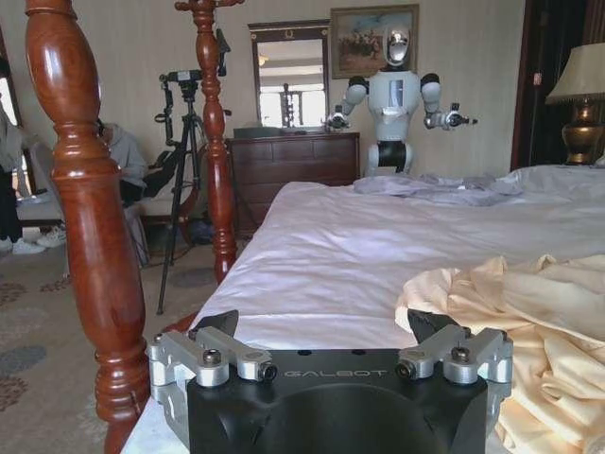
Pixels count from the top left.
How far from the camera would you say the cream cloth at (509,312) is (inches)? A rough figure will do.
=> 15 inches
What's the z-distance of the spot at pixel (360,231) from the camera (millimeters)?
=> 889 millimeters
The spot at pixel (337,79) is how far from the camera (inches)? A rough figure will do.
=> 139 inches
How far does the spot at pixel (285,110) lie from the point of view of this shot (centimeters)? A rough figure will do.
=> 359 centimeters
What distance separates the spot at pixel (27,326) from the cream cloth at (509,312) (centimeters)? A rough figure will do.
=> 220 centimeters
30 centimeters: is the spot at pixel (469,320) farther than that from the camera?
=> Yes
